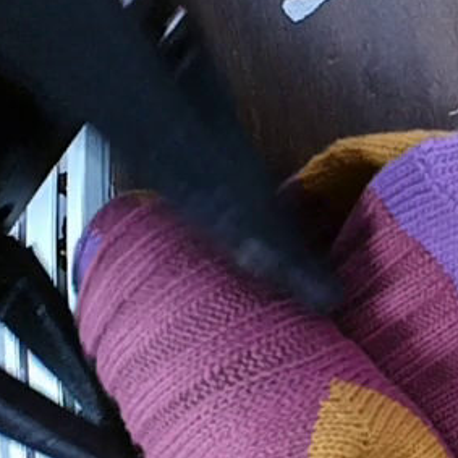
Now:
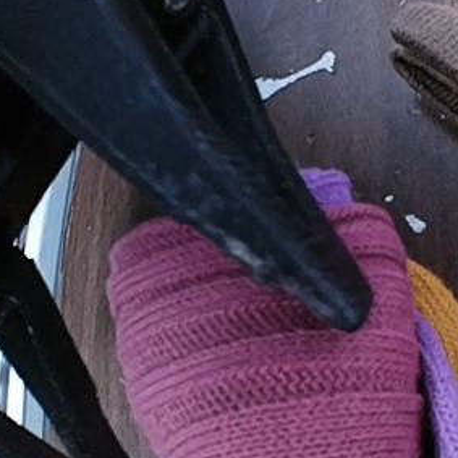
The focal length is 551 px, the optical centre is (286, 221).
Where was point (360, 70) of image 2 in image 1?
out of view
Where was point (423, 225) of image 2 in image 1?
out of view
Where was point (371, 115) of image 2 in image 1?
[431, 10]
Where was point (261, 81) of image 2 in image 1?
out of view
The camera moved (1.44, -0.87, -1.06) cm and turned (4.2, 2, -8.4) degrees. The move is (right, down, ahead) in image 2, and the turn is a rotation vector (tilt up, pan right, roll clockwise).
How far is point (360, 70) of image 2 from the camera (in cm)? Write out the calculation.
Match in image 1: out of view, so can't triangulate
Estimated depth ≈ 13.8 cm
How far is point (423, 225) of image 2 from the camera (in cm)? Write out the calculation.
Match in image 1: out of view, so can't triangulate
Estimated depth ≈ 11.5 cm
